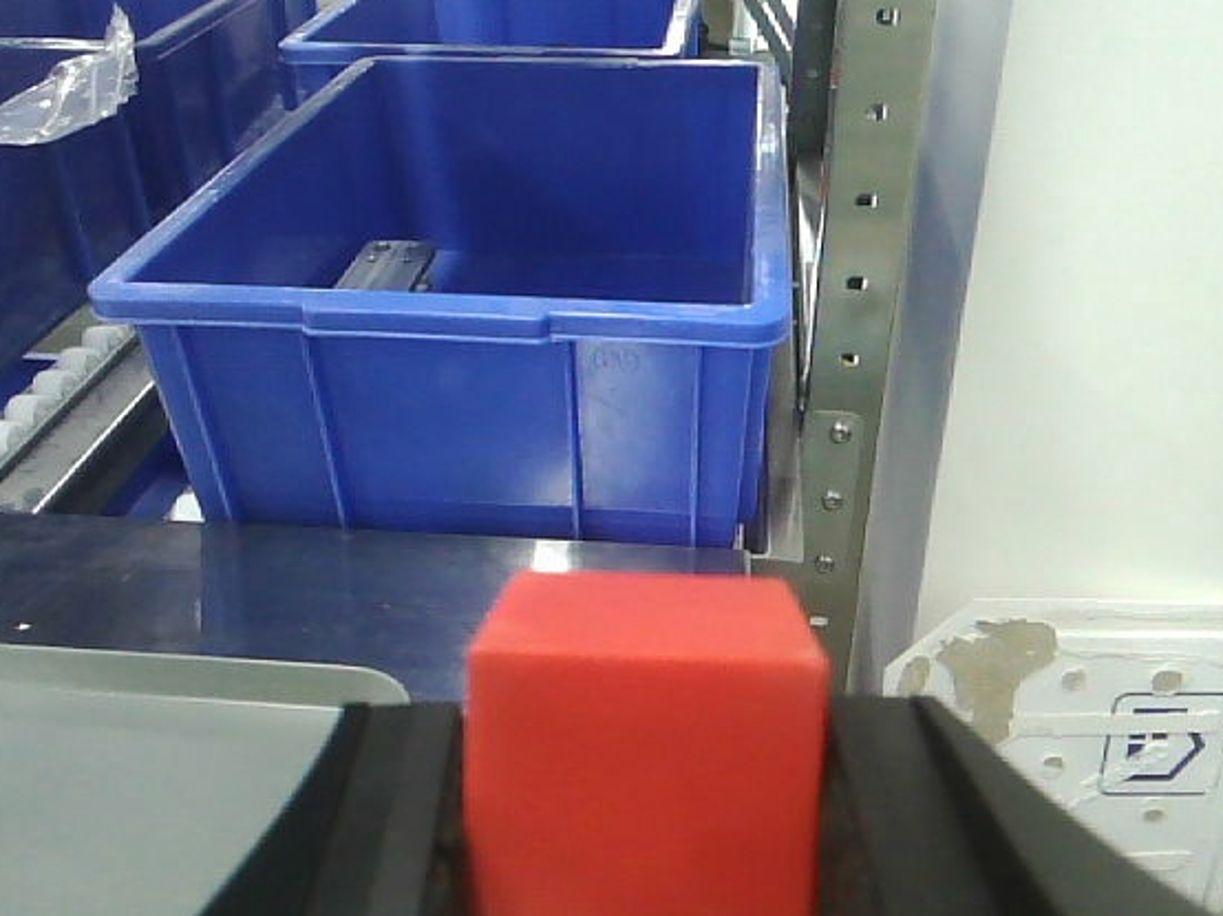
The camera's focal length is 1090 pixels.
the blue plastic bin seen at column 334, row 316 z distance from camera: 519 millimetres
